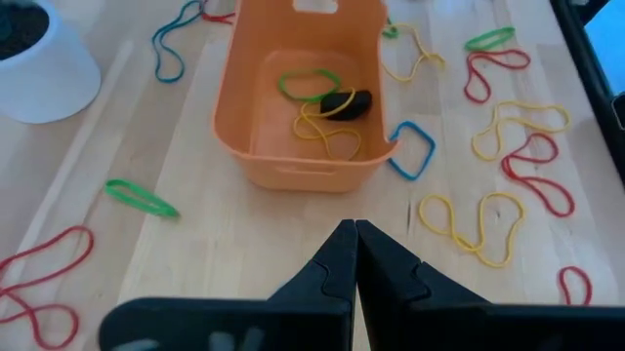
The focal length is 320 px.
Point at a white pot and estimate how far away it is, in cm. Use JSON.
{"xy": [51, 74], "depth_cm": 28.3}
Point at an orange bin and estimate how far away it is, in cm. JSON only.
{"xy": [287, 39], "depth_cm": 36.0}
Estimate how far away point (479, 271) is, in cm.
27.5
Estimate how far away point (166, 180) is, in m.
0.296
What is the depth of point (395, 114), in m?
0.348
